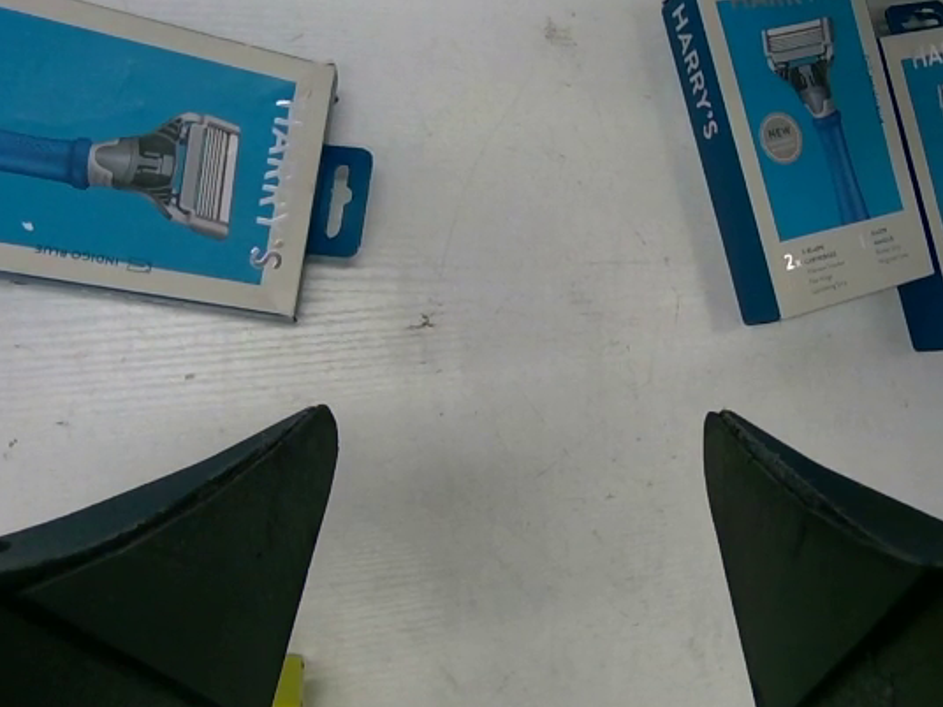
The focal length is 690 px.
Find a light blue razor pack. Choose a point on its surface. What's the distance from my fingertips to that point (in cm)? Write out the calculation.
Where the fingertips would meet: pixel (521, 421), depth ~ 14.9 cm
Light blue razor pack: pixel (159, 162), depth ~ 27.7 cm
Forward = object depth - fingertip depth = 27.7 - 14.9 = 12.8 cm
Right of the fingertips ~ -15.1 cm
Down from the fingertips ~ -9.0 cm
Distance = sqrt(forward**2 + right**2 + down**2) = sqrt(12.8**2 + (-15.1)**2 + (-9.0)**2) = 21.7 cm
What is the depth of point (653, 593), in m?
0.370
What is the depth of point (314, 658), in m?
0.315
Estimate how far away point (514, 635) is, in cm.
34.5
